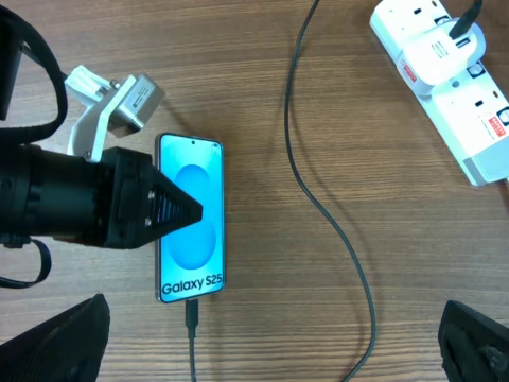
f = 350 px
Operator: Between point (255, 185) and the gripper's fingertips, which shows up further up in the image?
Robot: Point (255, 185)
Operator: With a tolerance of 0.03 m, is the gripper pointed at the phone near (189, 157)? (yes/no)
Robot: No
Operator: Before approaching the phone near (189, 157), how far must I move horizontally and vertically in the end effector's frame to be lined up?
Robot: Left: 0.079 m / down: 0.032 m
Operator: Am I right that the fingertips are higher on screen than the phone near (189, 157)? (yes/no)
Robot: No
